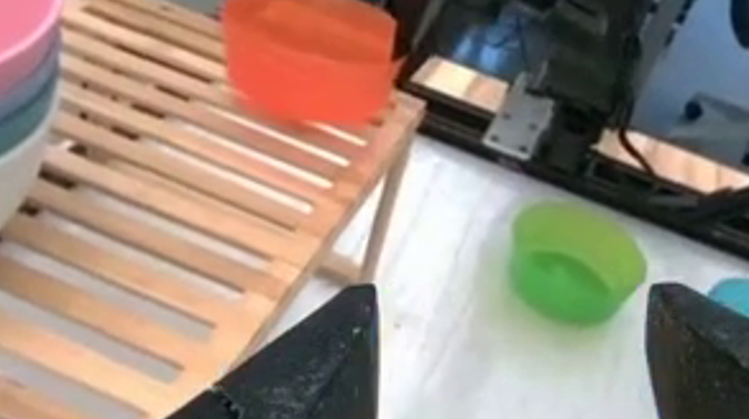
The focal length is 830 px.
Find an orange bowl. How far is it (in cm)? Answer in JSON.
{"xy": [305, 34], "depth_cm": 51.9}
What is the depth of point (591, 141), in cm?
85.6
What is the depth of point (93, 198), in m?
0.42
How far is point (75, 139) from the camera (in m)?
0.45
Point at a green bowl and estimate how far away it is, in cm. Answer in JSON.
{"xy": [576, 264], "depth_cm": 73.1}
